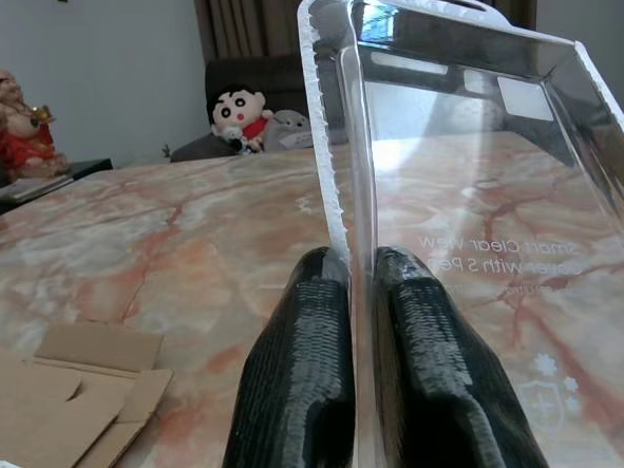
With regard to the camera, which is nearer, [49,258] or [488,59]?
[488,59]

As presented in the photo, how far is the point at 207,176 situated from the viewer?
0.769 metres

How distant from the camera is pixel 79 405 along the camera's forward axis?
0.259 metres

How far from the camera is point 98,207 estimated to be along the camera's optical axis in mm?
689

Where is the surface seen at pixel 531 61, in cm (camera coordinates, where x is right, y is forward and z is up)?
(7.9, 15.1, 6.2)

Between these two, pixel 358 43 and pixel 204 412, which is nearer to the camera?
pixel 358 43

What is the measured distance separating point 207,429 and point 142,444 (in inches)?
1.42

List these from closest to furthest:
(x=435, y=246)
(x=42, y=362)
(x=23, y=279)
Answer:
(x=435, y=246) < (x=42, y=362) < (x=23, y=279)

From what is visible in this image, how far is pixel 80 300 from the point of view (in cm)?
40.3

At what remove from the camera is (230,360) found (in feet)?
0.961

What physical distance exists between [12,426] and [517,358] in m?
0.300

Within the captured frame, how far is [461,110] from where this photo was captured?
15.8cm

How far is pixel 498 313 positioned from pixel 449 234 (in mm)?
184

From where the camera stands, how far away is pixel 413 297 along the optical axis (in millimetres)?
68

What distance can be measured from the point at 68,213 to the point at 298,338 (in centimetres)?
73.1

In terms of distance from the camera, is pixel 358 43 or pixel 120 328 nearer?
pixel 358 43

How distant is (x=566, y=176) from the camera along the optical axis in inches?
5.69

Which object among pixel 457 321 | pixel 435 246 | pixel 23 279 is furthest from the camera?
pixel 23 279

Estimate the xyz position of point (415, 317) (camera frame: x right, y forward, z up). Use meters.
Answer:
(0.016, 0.065, -0.013)

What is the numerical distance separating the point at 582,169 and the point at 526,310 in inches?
7.13

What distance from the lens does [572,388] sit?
233mm

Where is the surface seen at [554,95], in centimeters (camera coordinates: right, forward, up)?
(8.8, 15.1, 5.0)

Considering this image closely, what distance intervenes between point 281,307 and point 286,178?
636mm
